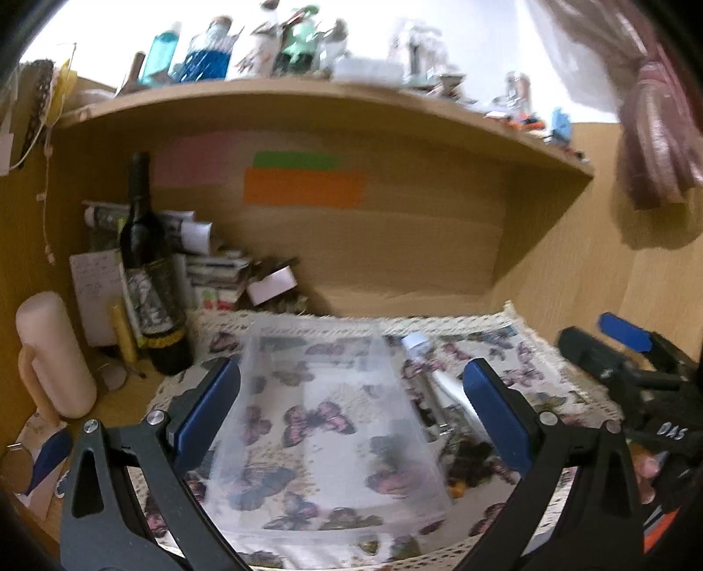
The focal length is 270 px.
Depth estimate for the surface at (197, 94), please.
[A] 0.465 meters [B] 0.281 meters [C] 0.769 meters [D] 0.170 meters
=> D
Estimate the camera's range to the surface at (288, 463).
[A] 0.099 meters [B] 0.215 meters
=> B
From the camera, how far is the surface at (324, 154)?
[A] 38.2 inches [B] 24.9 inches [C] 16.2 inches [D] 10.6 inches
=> C
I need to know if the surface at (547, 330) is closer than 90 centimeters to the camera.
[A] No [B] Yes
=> B
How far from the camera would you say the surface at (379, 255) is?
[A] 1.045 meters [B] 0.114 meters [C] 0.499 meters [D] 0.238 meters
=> C
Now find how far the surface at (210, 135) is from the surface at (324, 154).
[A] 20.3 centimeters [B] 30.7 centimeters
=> A
